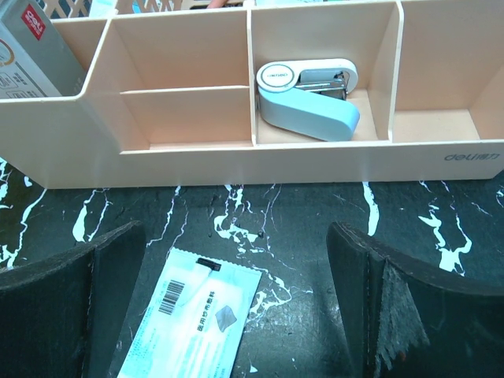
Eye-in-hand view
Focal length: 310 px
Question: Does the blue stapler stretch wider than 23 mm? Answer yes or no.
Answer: yes

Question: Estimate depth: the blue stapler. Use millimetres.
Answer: approximately 186 mm

